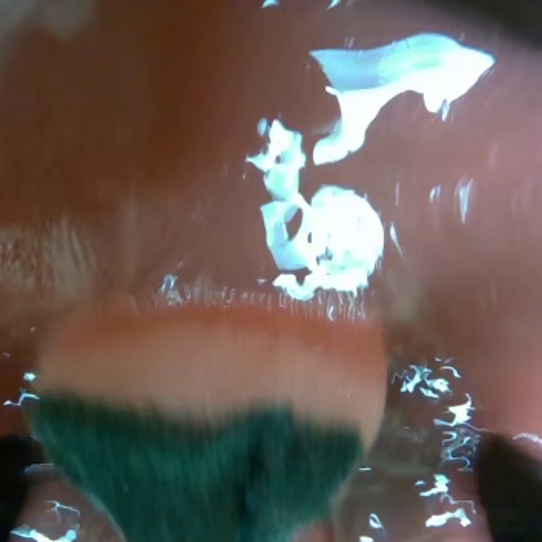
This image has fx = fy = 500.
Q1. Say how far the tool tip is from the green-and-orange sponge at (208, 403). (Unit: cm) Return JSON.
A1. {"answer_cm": 2.6}

